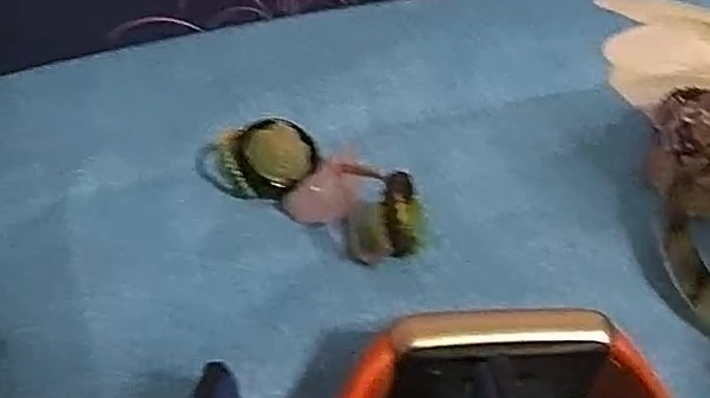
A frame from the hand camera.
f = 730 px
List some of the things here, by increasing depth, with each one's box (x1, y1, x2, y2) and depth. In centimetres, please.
hair tie: [346, 171, 425, 264], 16.2 cm
hair tie: [208, 118, 322, 199], 18.0 cm

